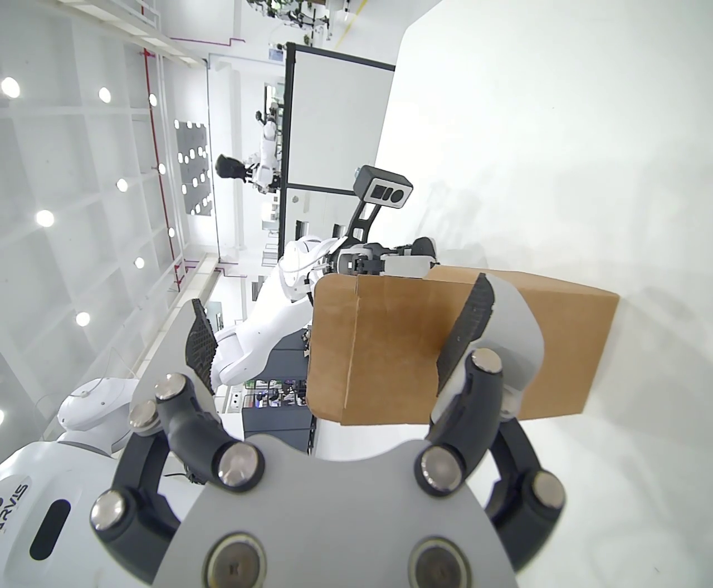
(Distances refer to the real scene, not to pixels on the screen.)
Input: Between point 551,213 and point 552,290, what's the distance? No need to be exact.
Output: 93 mm
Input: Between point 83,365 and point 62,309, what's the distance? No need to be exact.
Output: 1072 mm
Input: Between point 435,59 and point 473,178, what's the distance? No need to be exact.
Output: 219 mm
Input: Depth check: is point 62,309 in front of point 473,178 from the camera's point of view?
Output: no
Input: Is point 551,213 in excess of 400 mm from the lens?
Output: no
